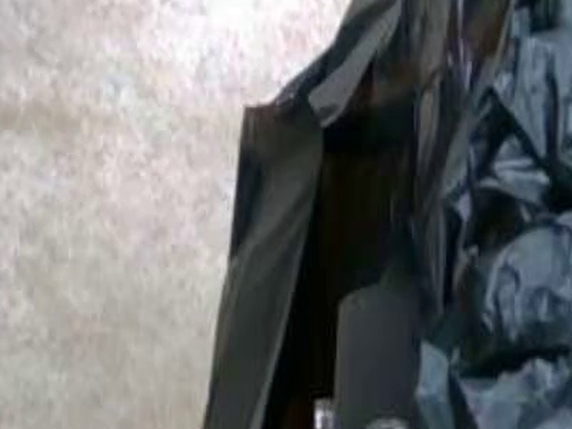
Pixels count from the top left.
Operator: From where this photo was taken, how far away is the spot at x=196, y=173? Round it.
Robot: about 57 centimeters
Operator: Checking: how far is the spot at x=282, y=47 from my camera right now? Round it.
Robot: about 65 centimeters
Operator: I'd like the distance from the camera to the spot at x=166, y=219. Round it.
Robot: about 54 centimeters
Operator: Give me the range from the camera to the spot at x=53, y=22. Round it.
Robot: about 58 centimeters
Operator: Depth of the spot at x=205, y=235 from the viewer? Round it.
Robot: about 55 centimeters
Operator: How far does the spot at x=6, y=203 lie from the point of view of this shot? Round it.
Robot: about 50 centimeters
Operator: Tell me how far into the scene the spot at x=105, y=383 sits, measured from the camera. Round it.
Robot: about 48 centimeters
